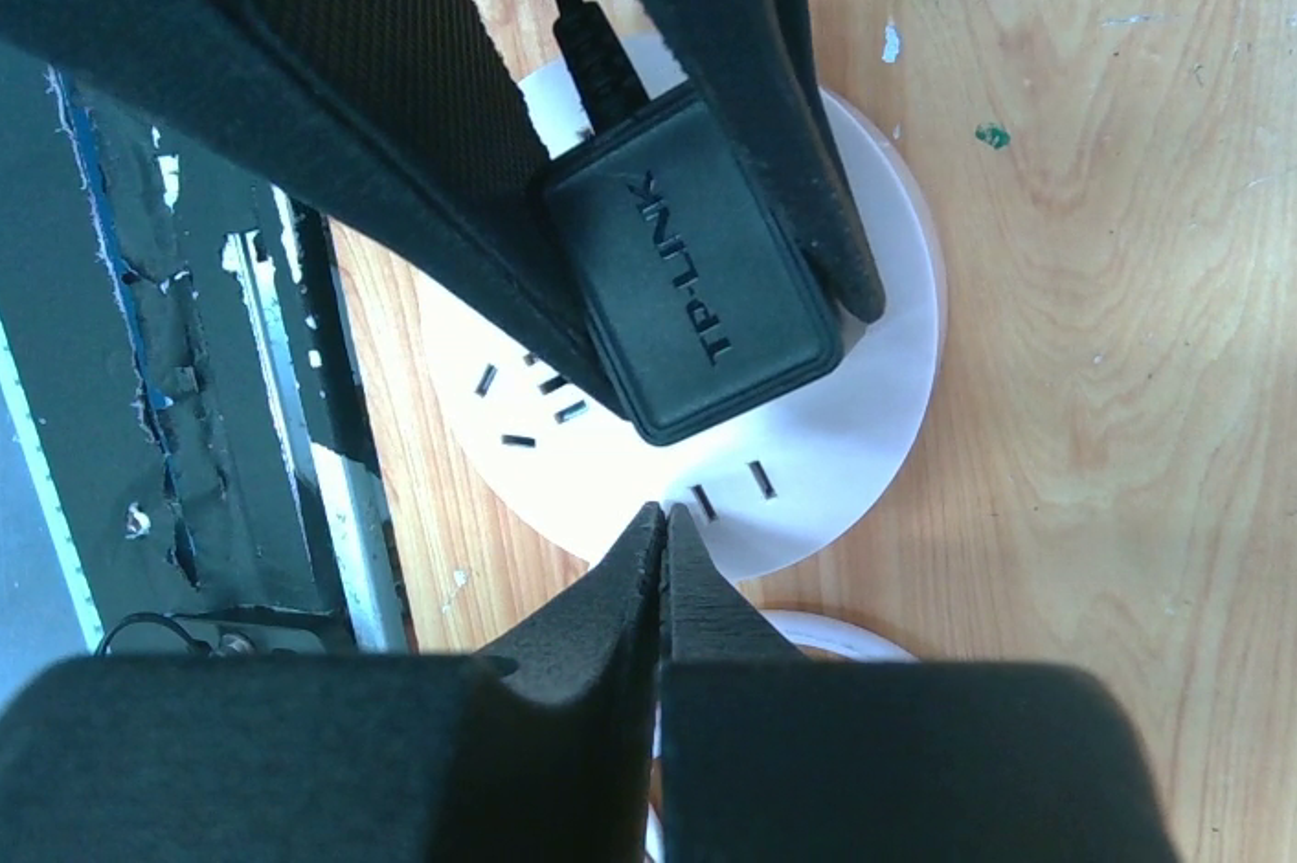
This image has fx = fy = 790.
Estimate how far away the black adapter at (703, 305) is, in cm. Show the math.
Actual span ≈ 3.4 cm
Edges: (613, 125), (754, 406)
Span in pixels = √((754 - 613)² + (406 - 125)²) = 314 px
Depth = focal length · actual span / span in pixels = 790 · 3.4 / 314 = 8.6 cm
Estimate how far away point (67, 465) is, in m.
0.247
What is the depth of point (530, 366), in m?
0.151
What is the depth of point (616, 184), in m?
0.086
